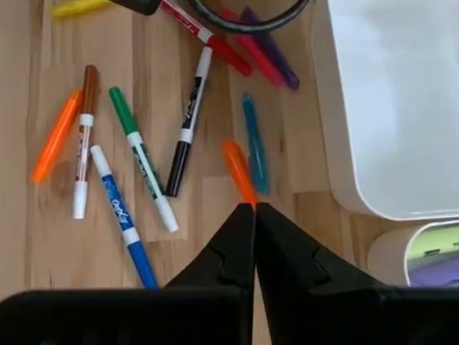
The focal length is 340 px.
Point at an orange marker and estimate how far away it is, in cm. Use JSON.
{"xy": [44, 166], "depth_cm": 28.6}
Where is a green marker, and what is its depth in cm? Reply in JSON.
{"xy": [129, 125], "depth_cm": 28.8}
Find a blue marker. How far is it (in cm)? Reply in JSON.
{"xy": [131, 237], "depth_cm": 26.7}
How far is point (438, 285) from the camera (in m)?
0.25
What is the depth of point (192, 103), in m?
0.29
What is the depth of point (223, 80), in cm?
30.2
